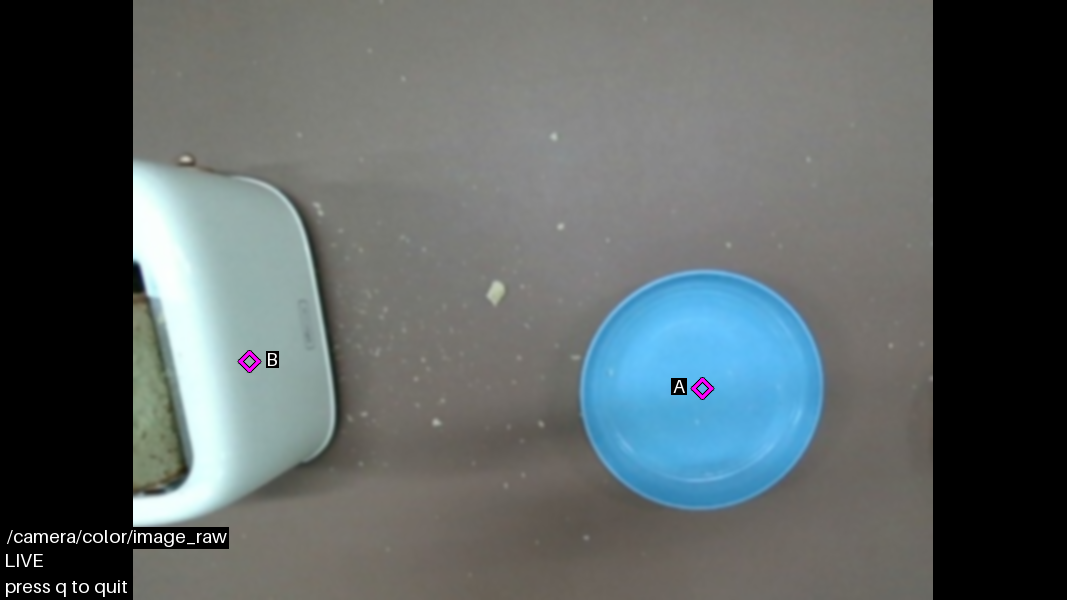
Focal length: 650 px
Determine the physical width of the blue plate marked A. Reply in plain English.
The blue plate marked A: about 20.1 centimetres.
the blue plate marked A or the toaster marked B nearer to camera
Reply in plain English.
The toaster is closer.
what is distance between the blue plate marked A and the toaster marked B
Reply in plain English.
33.7 centimetres or so.
